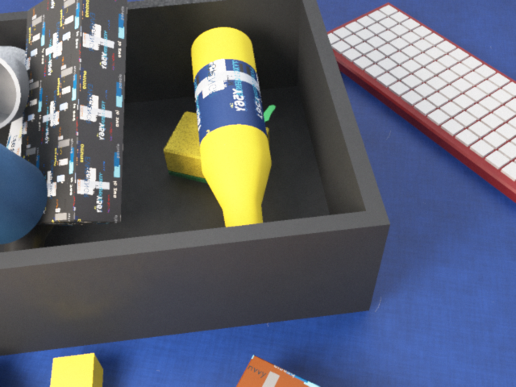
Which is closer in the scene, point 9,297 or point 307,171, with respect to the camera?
point 9,297

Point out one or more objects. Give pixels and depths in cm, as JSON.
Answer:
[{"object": "box", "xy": [76, 107], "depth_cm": 43.1}, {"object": "keyboard", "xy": [434, 89], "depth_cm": 63.6}]

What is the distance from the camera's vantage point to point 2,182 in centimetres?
39.9

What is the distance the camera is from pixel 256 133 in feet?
1.62

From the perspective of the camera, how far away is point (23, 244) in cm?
48.1

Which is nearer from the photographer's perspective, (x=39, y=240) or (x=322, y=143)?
(x=39, y=240)

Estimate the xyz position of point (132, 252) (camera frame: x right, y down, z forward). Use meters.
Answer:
(-0.082, 0.039, 0.384)

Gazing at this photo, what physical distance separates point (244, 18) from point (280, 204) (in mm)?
193

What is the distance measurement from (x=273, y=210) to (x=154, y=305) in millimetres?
162

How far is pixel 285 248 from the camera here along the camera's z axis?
1.315ft

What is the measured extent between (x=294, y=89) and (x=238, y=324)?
0.30 m

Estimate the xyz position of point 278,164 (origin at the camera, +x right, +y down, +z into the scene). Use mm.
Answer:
(21, -30, 589)

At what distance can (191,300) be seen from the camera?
43.8 cm

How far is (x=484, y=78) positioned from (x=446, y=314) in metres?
0.30

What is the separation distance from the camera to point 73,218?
0.42 m

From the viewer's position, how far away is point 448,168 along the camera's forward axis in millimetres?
583

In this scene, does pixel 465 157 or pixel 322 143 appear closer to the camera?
pixel 322 143

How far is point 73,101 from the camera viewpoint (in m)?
0.43
